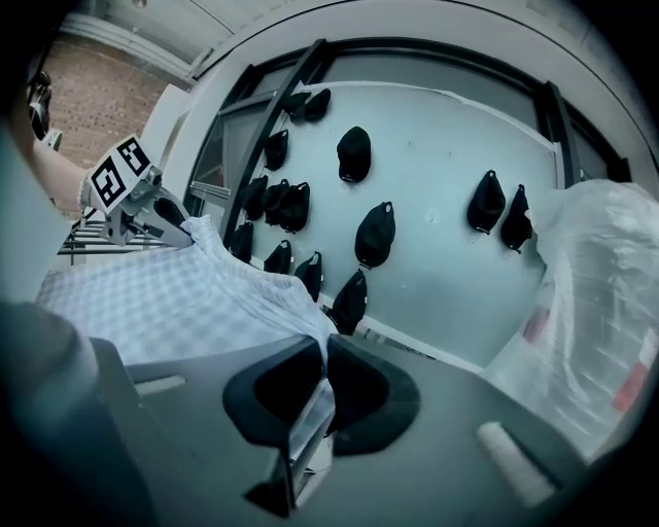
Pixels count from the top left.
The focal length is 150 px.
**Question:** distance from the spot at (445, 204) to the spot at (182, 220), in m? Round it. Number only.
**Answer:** 0.81

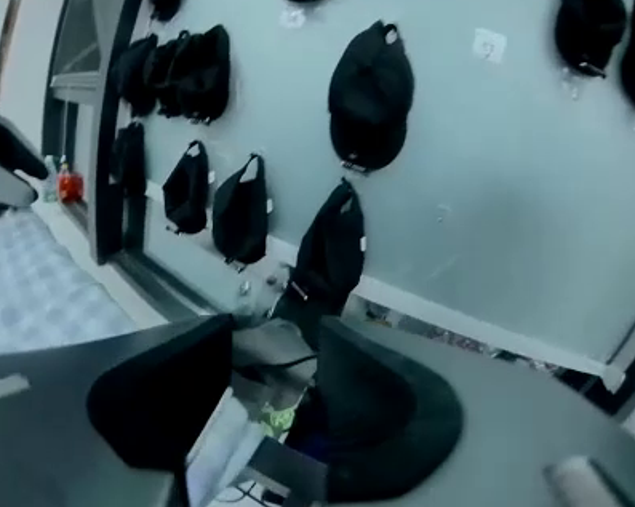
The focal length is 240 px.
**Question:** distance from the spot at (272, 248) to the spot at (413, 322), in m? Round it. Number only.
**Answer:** 0.35

